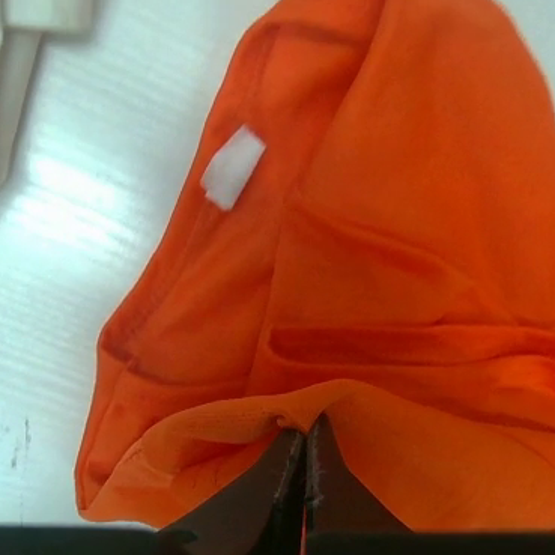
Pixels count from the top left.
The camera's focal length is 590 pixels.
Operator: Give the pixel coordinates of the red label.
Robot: I can't answer that: there isn't a red label in the photo.
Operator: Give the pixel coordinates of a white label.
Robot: 233,166
